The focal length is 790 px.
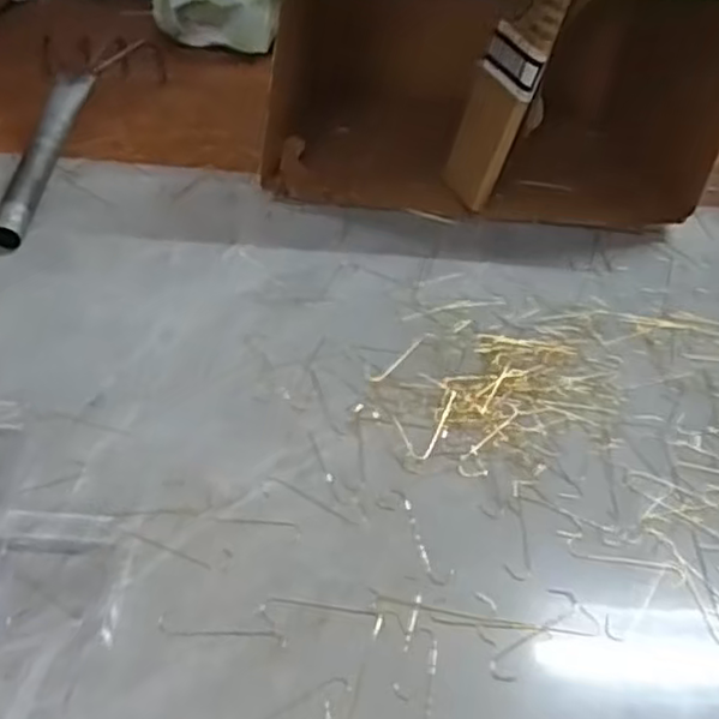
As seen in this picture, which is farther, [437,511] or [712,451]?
[712,451]

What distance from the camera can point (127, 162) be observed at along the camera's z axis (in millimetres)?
692

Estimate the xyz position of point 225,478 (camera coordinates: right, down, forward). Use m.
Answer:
(-0.077, 0.068, 0.458)

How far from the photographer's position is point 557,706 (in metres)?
0.385

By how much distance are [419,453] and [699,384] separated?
215mm

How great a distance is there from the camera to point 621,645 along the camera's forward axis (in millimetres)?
410

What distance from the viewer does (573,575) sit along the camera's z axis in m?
0.436

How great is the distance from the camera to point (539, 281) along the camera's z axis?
61.1cm

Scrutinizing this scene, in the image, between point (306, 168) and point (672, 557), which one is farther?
point (306, 168)

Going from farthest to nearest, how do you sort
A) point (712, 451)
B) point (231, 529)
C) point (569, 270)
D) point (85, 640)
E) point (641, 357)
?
point (569, 270) > point (641, 357) > point (712, 451) > point (231, 529) > point (85, 640)

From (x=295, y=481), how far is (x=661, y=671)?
0.213 meters

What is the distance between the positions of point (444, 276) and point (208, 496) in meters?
0.257

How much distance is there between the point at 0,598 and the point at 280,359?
0.217 m

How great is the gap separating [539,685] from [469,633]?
40mm

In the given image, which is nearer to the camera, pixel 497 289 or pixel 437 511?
pixel 437 511

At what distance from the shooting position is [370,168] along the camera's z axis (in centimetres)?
69.1

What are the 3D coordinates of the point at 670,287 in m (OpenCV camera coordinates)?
(0.244, -0.057, 0.620)

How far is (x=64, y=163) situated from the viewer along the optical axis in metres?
0.671

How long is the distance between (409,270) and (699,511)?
0.260m

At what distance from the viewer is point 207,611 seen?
15.90 inches

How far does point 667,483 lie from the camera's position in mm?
482

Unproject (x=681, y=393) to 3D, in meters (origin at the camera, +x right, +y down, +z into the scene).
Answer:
(0.219, 0.023, 0.542)

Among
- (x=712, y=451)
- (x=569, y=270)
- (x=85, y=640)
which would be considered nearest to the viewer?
(x=85, y=640)
